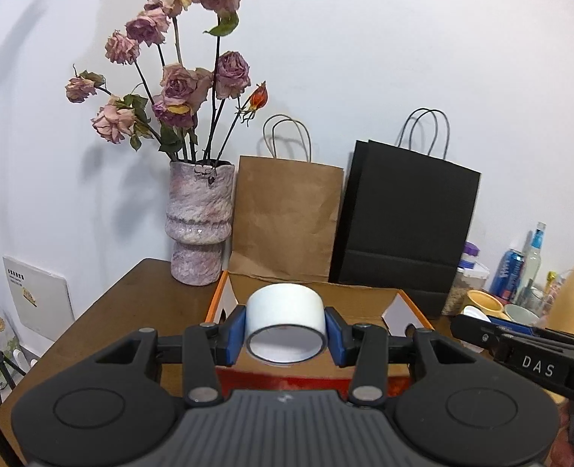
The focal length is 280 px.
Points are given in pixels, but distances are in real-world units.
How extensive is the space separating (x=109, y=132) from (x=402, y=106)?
55.9 cm

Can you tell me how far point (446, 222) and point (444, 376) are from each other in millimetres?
500

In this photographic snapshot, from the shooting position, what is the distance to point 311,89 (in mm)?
525

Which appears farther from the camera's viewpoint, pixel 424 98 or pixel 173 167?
pixel 424 98

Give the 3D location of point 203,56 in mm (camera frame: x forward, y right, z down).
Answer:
(504, -181, -386)

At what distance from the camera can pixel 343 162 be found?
567 mm

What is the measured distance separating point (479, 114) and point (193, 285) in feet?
2.493

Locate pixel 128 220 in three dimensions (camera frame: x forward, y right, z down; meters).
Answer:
(0.620, -0.395, -0.036)

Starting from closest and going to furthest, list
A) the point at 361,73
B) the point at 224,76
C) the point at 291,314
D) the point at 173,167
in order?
the point at 291,314, the point at 224,76, the point at 173,167, the point at 361,73

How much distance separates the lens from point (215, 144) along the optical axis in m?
0.563

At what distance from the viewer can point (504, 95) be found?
19.22 inches

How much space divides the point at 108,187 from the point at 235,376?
22.96 inches

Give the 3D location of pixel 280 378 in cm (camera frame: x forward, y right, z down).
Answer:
(26.0, -0.7, 14.7)

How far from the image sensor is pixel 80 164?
578 mm

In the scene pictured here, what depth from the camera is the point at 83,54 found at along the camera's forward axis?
0.484 metres

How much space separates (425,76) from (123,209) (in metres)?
0.776

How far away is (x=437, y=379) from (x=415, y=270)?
499 mm

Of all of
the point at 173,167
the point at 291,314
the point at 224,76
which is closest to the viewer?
the point at 291,314

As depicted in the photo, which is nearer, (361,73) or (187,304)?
(187,304)

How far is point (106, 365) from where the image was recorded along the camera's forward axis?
0.061m

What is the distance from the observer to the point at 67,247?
2.130ft

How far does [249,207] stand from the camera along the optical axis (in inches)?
21.66

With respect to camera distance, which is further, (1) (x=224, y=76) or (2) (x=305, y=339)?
(1) (x=224, y=76)
